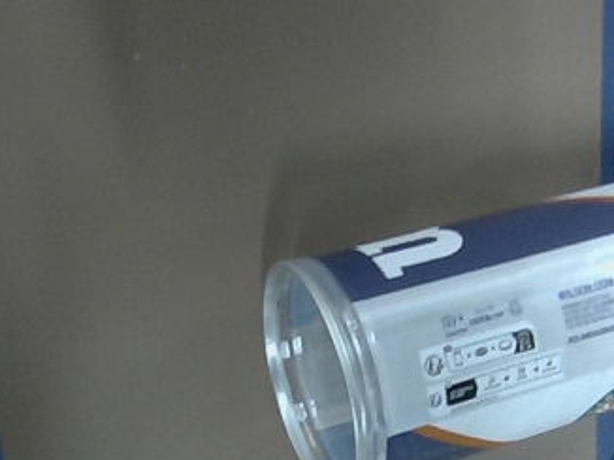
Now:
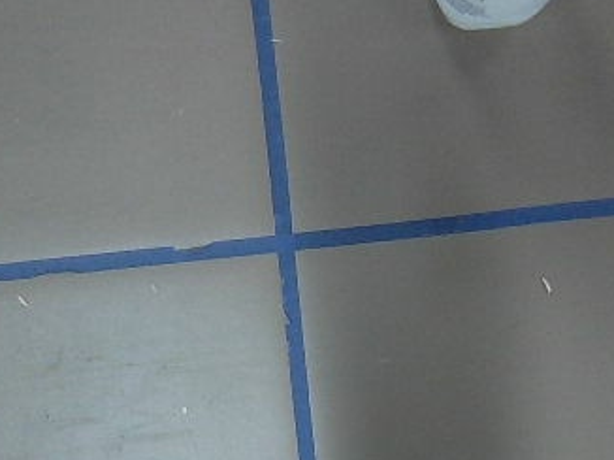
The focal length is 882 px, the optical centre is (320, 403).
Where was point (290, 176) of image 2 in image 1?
[5, 453]
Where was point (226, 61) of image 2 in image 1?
out of view
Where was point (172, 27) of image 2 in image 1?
out of view
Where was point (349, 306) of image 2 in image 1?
out of view
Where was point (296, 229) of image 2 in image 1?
out of view
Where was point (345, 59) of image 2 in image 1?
[86, 249]
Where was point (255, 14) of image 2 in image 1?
out of view
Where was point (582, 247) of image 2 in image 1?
out of view
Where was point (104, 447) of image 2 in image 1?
out of view
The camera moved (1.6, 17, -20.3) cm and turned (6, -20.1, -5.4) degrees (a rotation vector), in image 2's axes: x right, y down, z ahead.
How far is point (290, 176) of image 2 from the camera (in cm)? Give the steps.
Match in image 1: (5, 453)
Lens distortion: small
Without the rotation = (5, 453) rotated by (-6, 20.1, 5.4) degrees = (318, 527)
Disparity in y = 527 − 176 = 351 px
Pixels from centre = 527 − 403 = 124 px
Depth = (focal length × move down − pixels from centre × move ahead) / disparity = (882 × 17 − 124 × (-20.3)) / 351 = (14994 − (-2517.2)) / 351 = 17511.2 / 351 = 49.9 cm
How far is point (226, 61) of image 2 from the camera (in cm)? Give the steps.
Match in image 1: out of view, so can't triangulate
Depth ≈ 48.5 cm
